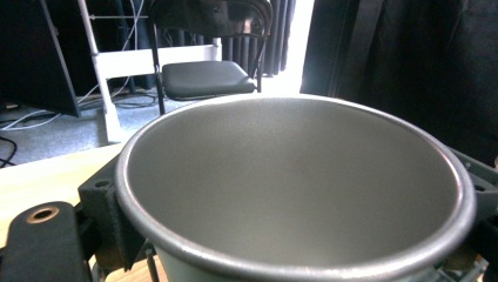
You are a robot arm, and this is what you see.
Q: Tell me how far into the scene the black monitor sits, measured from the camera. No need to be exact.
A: 130 cm
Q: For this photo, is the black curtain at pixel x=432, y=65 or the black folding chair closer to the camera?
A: the black folding chair
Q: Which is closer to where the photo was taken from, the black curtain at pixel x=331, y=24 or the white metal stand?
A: the black curtain
